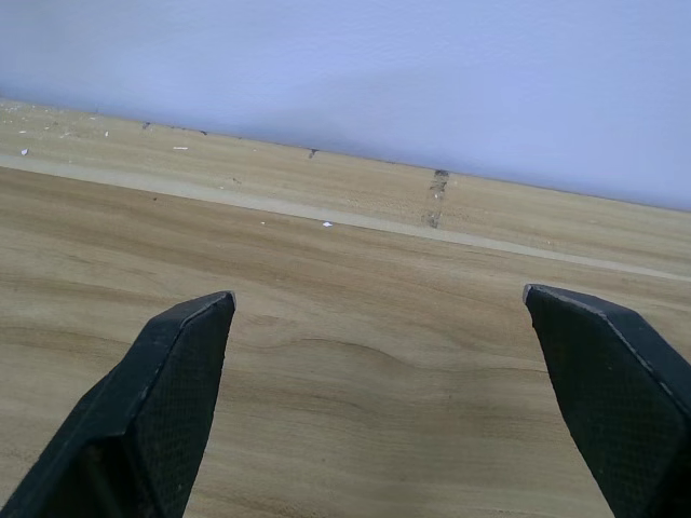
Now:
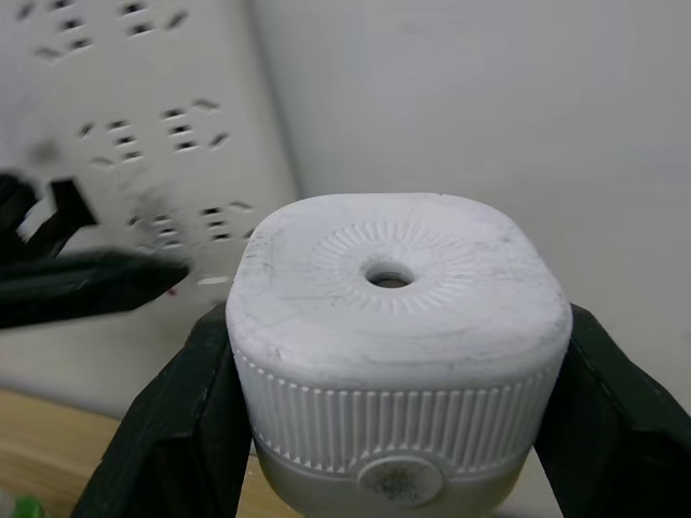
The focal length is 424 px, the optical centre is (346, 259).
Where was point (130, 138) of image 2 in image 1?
out of view
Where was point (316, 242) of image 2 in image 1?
out of view
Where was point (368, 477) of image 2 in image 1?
out of view
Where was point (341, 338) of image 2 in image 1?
out of view
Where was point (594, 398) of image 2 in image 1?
on the gripper
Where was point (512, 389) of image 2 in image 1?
out of view
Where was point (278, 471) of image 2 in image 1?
out of view
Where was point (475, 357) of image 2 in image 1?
out of view
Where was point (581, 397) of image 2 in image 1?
on the gripper
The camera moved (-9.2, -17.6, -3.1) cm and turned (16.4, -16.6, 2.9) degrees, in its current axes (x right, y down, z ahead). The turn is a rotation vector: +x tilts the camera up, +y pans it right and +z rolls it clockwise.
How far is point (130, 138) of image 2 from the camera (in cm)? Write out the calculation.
In image 1: out of view, so can't triangulate
Estimated depth ≈ 18.2 cm
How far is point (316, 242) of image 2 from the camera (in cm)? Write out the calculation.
In image 1: out of view, so can't triangulate
Estimated depth ≈ 8.4 cm
